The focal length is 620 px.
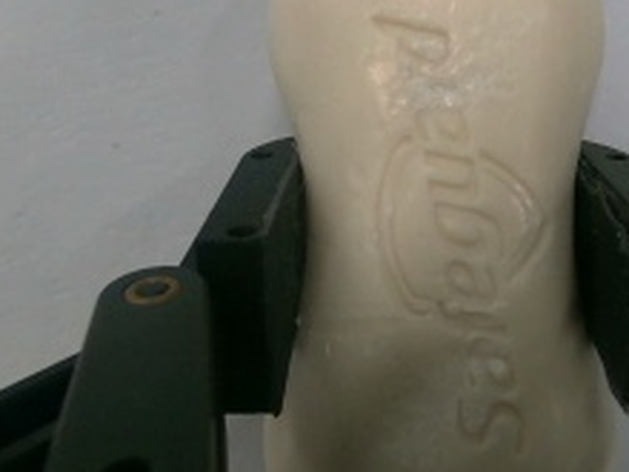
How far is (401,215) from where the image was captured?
0.074 metres

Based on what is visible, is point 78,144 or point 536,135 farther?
point 78,144

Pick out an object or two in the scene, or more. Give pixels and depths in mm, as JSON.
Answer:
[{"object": "soap bar", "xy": [447, 233], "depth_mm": 73}]

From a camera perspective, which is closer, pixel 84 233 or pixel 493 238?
pixel 493 238

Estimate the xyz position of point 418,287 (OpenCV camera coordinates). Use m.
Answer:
(0.013, 0.006, 0.074)

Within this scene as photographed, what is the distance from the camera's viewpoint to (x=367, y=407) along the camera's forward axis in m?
0.077

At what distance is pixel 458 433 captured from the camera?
0.074 metres

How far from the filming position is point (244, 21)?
0.379 feet

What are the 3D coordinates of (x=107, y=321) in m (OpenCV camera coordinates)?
(-0.021, 0.009, 0.069)

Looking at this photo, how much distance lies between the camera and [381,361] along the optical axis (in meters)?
0.076

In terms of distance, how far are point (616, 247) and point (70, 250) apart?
0.092 meters

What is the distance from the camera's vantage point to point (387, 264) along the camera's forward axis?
75mm

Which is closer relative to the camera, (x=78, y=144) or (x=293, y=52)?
(x=293, y=52)

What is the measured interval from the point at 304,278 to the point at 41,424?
3.5cm

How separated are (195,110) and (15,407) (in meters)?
0.063

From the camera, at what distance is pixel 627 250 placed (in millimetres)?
71

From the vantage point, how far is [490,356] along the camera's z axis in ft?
0.238

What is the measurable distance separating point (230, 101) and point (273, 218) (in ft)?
0.151
